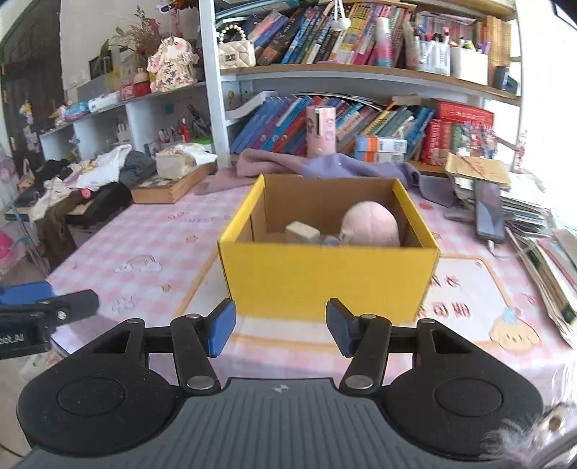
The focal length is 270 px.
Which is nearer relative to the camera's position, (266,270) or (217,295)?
(266,270)

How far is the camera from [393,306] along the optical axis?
0.980ft

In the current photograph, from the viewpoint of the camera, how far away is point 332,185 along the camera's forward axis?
0.448 m

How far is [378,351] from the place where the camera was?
0.223ft

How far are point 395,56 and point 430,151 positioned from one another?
316 mm

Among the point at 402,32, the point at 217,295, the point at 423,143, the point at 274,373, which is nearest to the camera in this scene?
the point at 274,373

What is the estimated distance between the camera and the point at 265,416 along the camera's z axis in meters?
0.046

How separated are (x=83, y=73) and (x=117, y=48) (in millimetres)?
319

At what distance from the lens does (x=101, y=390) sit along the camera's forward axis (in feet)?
0.149

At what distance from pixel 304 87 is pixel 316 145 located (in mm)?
287

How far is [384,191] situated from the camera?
434 millimetres

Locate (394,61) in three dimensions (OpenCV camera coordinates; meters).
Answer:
(0.334, -0.513, 0.599)

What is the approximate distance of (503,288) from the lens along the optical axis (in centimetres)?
33.4

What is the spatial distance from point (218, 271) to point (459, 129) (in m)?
0.855

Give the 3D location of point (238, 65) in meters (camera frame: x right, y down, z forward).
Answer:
(-0.117, -0.505, 0.657)

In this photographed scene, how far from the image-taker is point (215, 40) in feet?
2.003

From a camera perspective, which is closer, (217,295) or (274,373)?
(274,373)

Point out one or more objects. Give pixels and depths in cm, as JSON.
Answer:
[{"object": "pink plush toy", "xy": [369, 224], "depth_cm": 33.2}, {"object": "phone", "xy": [488, 211], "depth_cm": 45.2}, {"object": "box", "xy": [328, 274], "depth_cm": 28.5}, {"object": "purple cloth", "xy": [360, 167], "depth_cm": 66.7}, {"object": "beige block", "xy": [302, 231], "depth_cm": 44.2}]
